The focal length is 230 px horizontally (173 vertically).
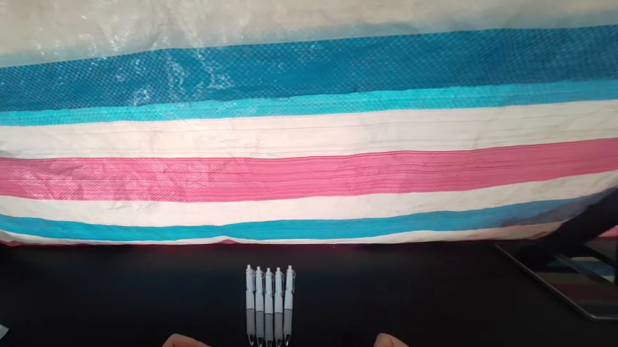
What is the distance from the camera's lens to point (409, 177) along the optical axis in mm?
314

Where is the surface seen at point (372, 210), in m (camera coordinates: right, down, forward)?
(0.083, 0.068, 0.334)

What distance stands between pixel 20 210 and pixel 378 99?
496 mm

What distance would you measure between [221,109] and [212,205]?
5.82 inches

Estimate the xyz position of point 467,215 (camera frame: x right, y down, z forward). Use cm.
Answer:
(23.4, 8.9, 40.9)

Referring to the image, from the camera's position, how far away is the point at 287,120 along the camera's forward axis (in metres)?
0.23

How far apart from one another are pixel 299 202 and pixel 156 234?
232mm

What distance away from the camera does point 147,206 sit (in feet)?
0.82

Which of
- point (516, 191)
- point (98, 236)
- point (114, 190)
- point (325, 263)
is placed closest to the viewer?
point (114, 190)

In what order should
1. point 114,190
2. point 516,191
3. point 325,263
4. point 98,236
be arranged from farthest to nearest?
point 325,263, point 516,191, point 98,236, point 114,190

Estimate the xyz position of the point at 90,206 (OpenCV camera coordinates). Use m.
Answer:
(-0.291, 0.054, 0.238)

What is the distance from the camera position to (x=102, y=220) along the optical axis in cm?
25.2

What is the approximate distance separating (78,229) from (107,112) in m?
0.27

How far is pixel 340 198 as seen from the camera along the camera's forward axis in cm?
30.5

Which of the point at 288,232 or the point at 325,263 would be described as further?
the point at 325,263

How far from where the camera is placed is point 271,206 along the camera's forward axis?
0.944 feet

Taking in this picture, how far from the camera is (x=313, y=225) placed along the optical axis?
340 millimetres

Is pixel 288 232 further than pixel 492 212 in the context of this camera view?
No

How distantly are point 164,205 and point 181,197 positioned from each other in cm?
3.0

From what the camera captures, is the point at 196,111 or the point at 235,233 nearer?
the point at 196,111

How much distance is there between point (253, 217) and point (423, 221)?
0.27 meters

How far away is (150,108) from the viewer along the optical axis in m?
0.20

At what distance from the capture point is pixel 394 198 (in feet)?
1.08
